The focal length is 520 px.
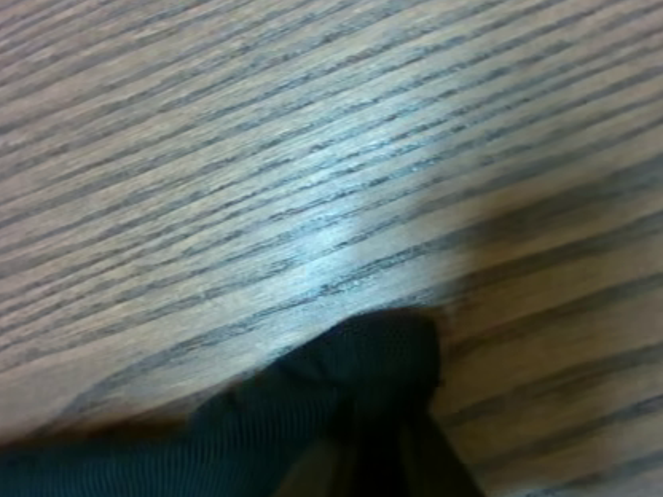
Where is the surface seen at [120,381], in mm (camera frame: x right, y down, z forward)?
(-43, 27, 111)

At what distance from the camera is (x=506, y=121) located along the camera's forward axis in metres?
0.09

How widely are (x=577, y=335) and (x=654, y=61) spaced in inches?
2.00

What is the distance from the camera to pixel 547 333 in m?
0.09

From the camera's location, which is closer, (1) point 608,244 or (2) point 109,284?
(1) point 608,244

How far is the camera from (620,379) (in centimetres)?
9.0

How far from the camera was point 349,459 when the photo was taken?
0.242 feet

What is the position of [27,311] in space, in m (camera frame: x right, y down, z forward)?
(-0.063, 0.013, 0.114)

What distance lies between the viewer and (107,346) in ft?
0.36

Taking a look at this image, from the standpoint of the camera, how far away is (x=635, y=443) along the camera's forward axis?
3.53 inches

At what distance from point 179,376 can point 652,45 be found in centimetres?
10.9

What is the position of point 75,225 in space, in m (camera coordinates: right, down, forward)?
(-0.052, -0.005, 0.111)

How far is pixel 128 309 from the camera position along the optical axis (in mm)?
109

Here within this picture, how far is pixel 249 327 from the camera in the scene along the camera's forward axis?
0.341 ft

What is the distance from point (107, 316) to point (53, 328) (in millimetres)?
13

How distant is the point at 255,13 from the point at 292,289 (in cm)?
5.4

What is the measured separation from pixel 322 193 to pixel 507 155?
1.39 inches

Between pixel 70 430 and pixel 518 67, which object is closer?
pixel 518 67

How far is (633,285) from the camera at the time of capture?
0.09m

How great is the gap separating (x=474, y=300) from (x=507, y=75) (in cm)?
4.2
